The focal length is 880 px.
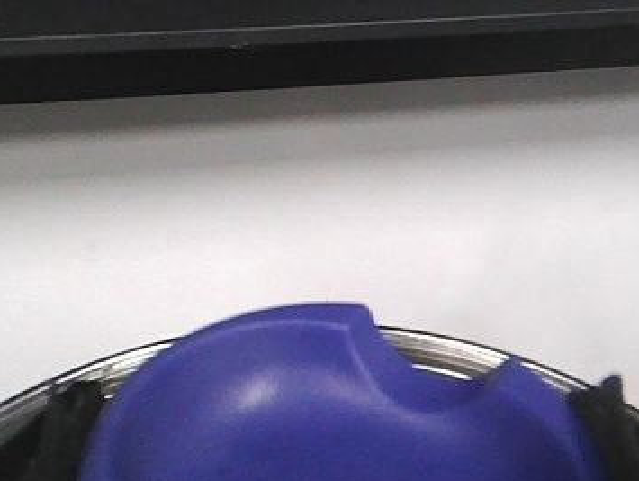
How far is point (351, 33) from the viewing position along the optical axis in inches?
12.43

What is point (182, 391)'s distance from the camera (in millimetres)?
113

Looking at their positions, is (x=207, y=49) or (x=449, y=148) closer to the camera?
(x=207, y=49)

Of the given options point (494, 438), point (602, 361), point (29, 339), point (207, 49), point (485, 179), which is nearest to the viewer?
point (494, 438)

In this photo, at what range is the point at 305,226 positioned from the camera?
406 mm

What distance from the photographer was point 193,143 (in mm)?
383

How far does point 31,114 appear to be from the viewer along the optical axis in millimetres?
364

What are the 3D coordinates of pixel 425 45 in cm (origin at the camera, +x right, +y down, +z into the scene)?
(3.9, -7.2, 32.4)

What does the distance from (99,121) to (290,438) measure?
28.4cm

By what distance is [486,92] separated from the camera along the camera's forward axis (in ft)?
1.336

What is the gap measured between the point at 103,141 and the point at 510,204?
0.192 meters

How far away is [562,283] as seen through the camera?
1.459 ft

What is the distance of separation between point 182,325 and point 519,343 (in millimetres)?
169

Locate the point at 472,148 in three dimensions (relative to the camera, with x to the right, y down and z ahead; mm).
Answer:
(72, -43, 414)

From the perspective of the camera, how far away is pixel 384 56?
0.323 m

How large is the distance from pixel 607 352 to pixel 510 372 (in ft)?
1.226

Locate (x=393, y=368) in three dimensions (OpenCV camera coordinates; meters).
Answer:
(0.010, 0.017, 0.117)

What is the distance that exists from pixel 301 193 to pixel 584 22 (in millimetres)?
142

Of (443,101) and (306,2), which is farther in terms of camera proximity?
(443,101)

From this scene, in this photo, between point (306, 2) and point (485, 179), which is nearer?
point (306, 2)

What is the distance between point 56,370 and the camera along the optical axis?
39.8 cm

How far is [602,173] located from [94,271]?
0.244 metres

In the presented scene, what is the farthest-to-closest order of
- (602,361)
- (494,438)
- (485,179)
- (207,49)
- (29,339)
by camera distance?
(602,361) → (485,179) → (29,339) → (207,49) → (494,438)
